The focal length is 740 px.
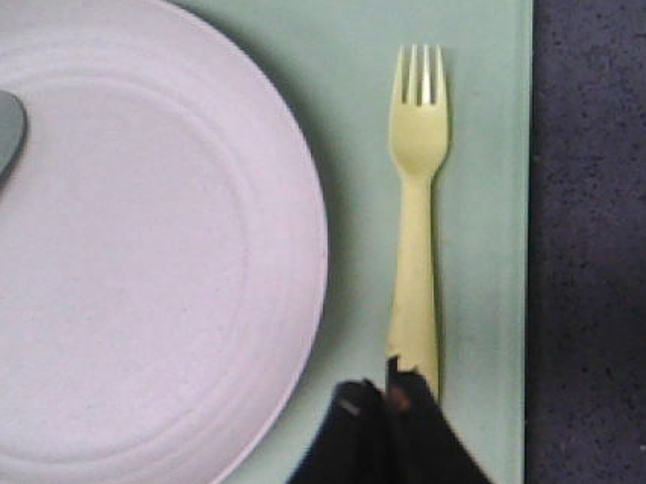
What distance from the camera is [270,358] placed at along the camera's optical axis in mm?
303

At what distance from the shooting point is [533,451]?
11.50 inches

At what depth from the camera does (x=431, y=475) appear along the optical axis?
0.274 feet

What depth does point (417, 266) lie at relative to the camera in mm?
302

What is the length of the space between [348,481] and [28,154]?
0.289 metres

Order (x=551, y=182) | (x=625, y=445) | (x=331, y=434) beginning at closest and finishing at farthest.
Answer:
1. (x=331, y=434)
2. (x=625, y=445)
3. (x=551, y=182)

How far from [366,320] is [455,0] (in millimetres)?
144

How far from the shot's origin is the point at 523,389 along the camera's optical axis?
0.290m

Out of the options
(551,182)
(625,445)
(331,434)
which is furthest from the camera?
(551,182)

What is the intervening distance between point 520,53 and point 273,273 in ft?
0.459

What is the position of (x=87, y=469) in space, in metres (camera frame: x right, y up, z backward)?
(-0.095, -0.092, -0.313)

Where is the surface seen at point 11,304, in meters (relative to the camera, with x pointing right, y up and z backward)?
(-0.131, -0.026, -0.325)

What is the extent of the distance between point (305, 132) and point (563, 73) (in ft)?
0.372

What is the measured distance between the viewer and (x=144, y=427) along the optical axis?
0.313 meters

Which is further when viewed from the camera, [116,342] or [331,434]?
[116,342]

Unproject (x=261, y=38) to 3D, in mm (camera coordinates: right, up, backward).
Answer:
(-27, 90, -331)

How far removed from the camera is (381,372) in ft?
0.998

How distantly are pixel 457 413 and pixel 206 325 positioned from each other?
10.9 cm

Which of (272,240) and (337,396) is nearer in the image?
(337,396)

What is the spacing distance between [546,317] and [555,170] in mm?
62

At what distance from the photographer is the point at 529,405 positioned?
295 millimetres

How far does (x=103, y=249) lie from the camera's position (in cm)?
32.4
